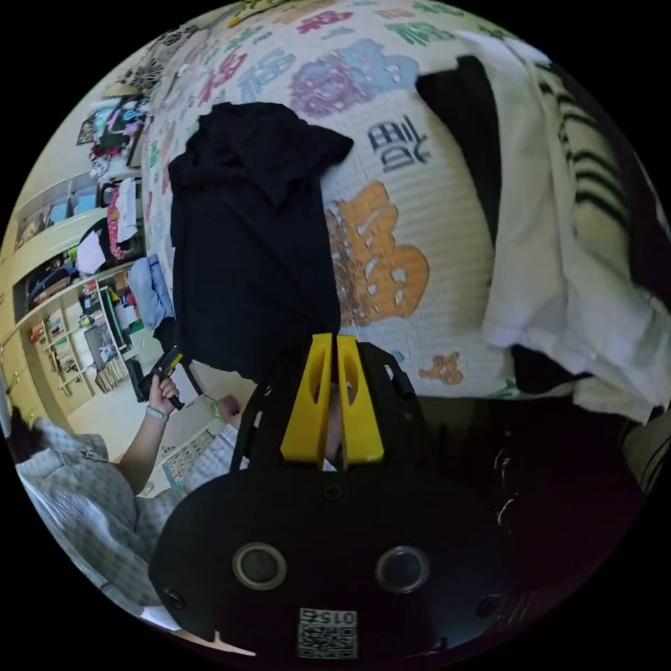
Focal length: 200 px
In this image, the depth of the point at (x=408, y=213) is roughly 16 cm.
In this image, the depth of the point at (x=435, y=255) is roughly 17 cm.
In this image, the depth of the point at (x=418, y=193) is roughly 14 cm.
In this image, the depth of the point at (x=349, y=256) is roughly 22 cm.
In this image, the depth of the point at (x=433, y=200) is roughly 14 cm.
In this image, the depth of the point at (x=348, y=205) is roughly 18 cm.
